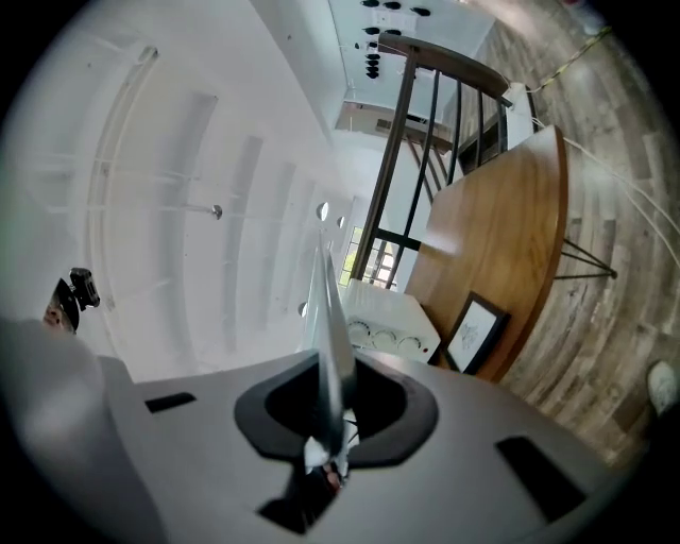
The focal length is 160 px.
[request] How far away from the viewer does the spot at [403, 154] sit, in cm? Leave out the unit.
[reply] 200.1
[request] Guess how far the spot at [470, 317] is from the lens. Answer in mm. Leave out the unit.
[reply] 264
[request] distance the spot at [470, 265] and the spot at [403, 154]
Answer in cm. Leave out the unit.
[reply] 247.1
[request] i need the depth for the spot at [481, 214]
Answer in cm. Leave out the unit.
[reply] 30.2
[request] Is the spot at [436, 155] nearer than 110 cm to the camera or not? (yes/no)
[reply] no
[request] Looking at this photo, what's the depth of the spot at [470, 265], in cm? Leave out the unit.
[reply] 32.0
